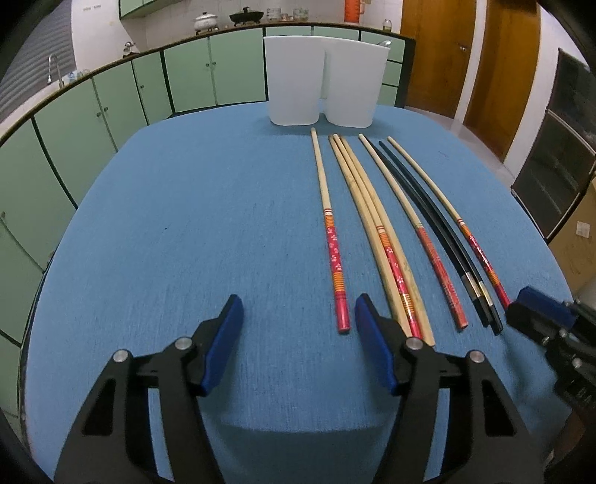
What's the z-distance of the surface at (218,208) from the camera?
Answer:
approx. 169 millimetres
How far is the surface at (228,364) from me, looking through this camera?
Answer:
approx. 100 millimetres
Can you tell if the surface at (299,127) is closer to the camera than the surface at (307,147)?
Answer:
no
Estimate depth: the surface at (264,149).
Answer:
approx. 225 millimetres
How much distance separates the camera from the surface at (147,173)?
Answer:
approx. 208 millimetres
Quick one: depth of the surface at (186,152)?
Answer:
approx. 231 millimetres
